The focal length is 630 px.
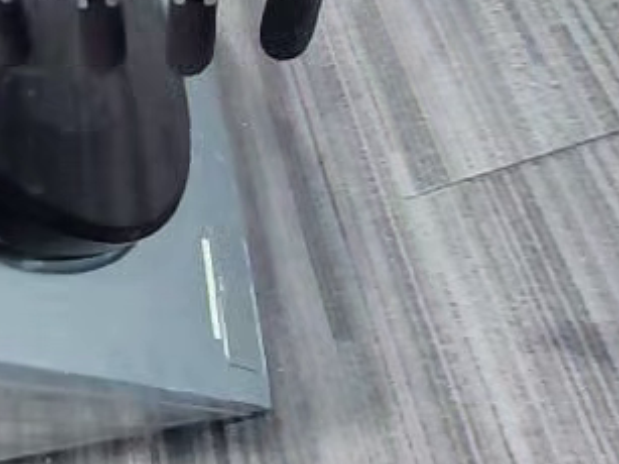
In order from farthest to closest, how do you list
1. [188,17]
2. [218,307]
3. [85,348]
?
1. [218,307]
2. [85,348]
3. [188,17]

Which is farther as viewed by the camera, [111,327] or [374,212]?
[374,212]

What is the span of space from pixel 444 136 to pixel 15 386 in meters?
0.468

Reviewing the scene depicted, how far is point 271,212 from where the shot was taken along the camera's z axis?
0.678 metres

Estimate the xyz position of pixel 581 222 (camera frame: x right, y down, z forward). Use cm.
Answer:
(23.0, -0.9, 60.9)

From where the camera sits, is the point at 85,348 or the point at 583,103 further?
the point at 583,103

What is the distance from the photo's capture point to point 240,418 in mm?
629

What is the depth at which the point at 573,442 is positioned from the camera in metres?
0.569

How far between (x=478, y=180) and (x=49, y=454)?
1.780 feet

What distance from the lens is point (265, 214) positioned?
2.236 feet

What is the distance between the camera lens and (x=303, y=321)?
637 millimetres

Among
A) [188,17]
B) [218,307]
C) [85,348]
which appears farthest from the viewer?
[218,307]

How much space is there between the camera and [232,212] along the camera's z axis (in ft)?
2.178

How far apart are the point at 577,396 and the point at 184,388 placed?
32.1 centimetres

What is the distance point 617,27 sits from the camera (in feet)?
2.144

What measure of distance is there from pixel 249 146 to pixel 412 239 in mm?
211

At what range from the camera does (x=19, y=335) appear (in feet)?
1.026

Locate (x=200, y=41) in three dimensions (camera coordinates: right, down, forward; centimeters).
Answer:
(-3.2, -5.7, 18.2)

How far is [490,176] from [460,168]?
27 mm

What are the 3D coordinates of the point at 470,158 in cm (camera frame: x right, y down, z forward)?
(14.9, -7.1, 64.3)

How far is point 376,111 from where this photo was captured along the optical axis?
0.679 m

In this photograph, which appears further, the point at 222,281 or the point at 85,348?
the point at 222,281

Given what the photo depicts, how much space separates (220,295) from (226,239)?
6.8 cm
